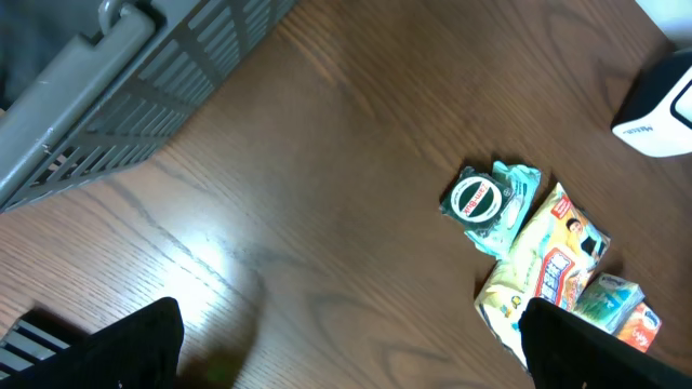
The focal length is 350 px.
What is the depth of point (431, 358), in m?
0.46
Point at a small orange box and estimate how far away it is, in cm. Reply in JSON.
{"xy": [638, 333], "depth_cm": 46.9}
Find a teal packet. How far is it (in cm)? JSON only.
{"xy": [517, 176], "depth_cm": 42.1}
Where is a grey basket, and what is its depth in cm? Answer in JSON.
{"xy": [72, 134], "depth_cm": 13.4}
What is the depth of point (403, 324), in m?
0.45
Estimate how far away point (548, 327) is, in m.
0.08
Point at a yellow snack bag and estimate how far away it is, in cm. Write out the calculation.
Pixel: (558, 249)
Endpoints: (496, 336), (587, 217)
Span in the image = √((587 - 496)² + (336 - 217)²) = 150 px
Real span ≈ 18.8 cm
Depth = focal length × real span / span in the image = 350 × 18.8 / 150 = 43.9 cm
